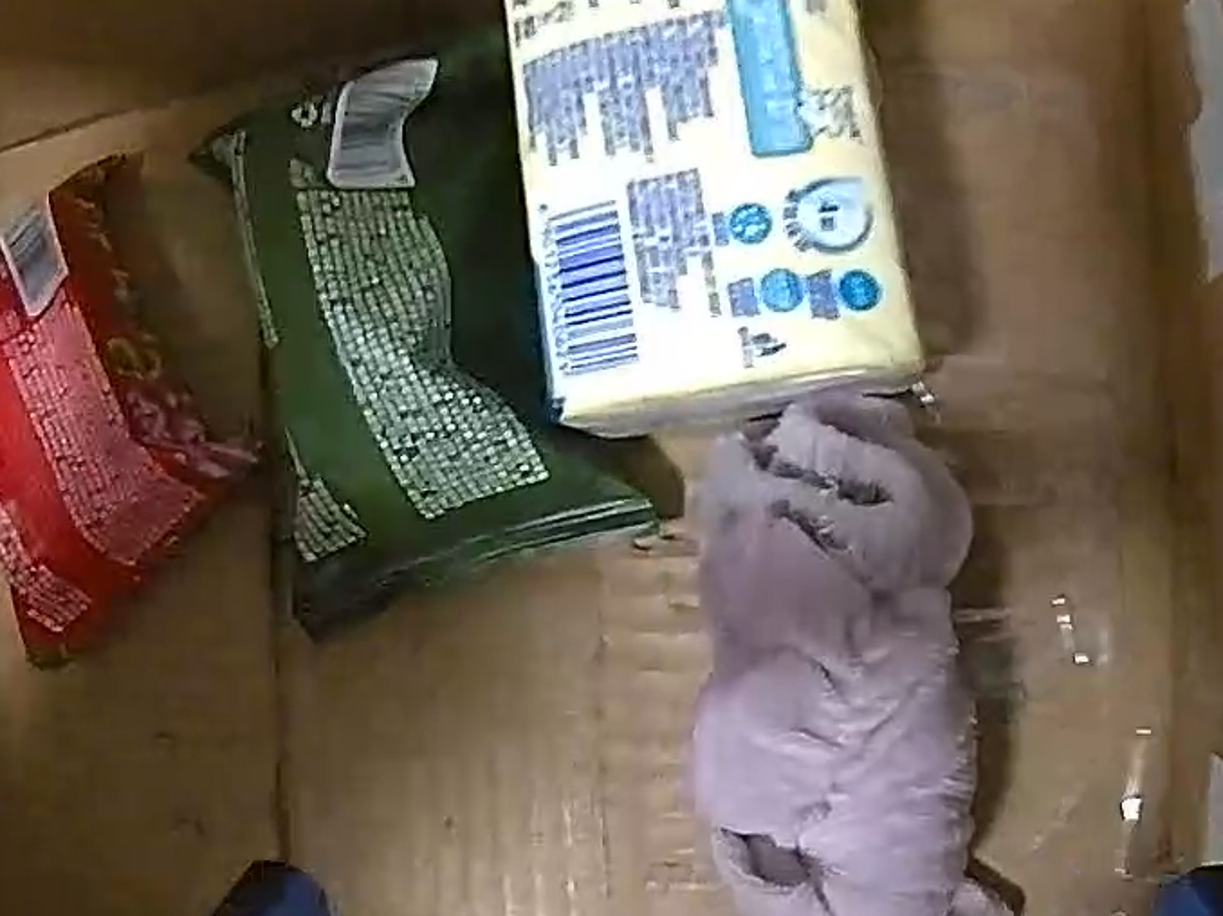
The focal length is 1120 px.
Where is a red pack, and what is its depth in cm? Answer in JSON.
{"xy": [91, 464], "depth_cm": 21.1}
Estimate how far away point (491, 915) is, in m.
0.233
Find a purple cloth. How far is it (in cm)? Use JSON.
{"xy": [832, 765], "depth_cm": 17.2}
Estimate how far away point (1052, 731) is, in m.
0.211
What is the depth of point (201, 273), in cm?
23.5
